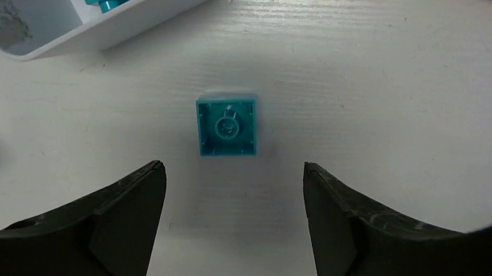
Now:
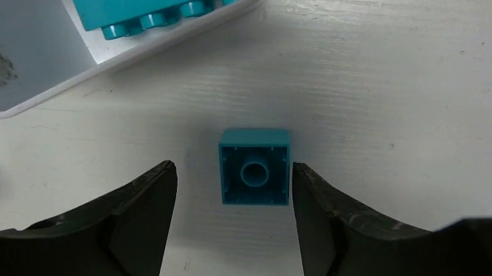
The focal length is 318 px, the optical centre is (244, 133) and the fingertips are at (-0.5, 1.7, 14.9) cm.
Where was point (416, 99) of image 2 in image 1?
[359, 66]
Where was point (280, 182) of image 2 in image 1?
[248, 134]
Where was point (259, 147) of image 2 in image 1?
[229, 103]
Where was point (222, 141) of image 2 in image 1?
[199, 99]
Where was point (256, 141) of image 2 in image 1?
[227, 99]
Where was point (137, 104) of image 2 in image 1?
[127, 77]
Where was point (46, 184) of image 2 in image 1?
[44, 152]
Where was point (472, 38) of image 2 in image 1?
[396, 14]
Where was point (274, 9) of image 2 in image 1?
out of view
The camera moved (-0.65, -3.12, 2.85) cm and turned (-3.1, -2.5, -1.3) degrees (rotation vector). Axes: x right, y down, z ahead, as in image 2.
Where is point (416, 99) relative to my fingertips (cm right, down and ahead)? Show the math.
Same point in image 1: (359, 66)
Lens distortion: small
With the camera's turn undone = (359, 66) rotated by (3.1, 2.5, 1.3) degrees = (378, 49)
Shift in y = 49 - 99 = -50 px
Pixels from centre = 49 - 133 = -84 px
Depth = (focal length · move down - pixels from centre · move ahead) / shift = (318 · (-3.12) - (-84) · 2.85) / (-50) = (-992.16 - (-239.4)) / (-50) = -752.76 / (-50) = 15.1 cm
Right of the camera = (x - centre x) · depth / focal length = (416 - 244) · 15.1 / 318 = 8.2 cm
Down from the camera = (y - centre y) · depth / focal length = (99 - 133) · 15.1 / 318 = -1.6 cm
From the fingertips = (right, down, depth) - fingertips = (8.2, -1.6, 15.1) - (-0.5, 1.7, 14.9) = (8.7, -3.3, 0.2) cm
Between the fingers? no
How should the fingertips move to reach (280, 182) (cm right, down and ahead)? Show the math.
Same point in image 1: (248, 134)
Lens distortion: small
With the camera's turn undone = (248, 134) rotated by (3.1, 2.5, 1.3) degrees = (262, 117)
Shift in y = 117 - 182 = -65 px
Pixels from centre = 117 - 133 = -16 px
Depth = (focal length · move down - pixels from centre · move ahead) / shift = (318 · (-3.12) - (-16) · 2.85) / (-65) = (-992.16 - (-45.6)) / (-65) = -946.56 / (-65) = 14.6 cm
Right of the camera = (x - centre x) · depth / focal length = (280 - 244) · 14.6 / 318 = 1.7 cm
Down from the camera = (y - centre y) · depth / focal length = (182 - 133) · 14.6 / 318 = 2.2 cm
From the fingertips = (right, down, depth) - fingertips = (1.7, 2.2, 14.6) - (-0.5, 1.7, 14.9) = (2.2, 0.5, -0.3) cm
Between the fingers? maybe
